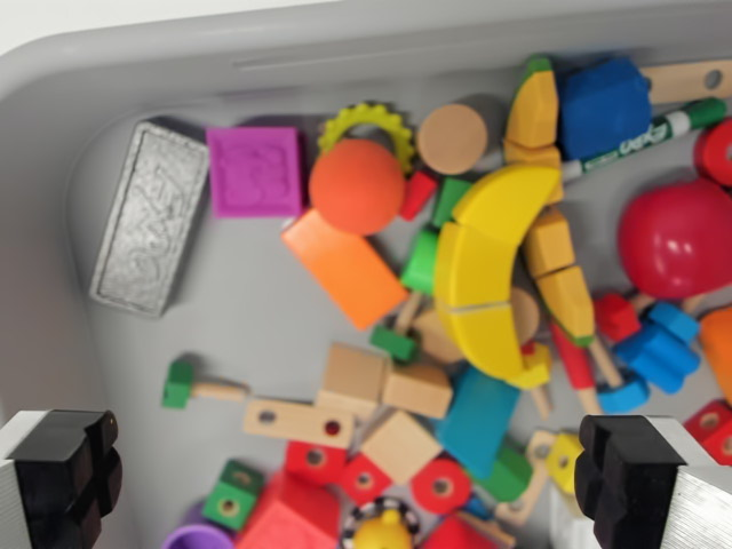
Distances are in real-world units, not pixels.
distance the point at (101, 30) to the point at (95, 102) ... 0.070 meters
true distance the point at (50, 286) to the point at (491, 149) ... 0.306 meters
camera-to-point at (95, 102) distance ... 0.342 meters
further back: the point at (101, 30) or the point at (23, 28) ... the point at (23, 28)
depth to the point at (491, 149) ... 0.404 meters
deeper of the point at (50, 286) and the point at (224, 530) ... the point at (224, 530)
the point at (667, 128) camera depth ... 0.391 meters
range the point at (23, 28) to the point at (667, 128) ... 0.435 meters
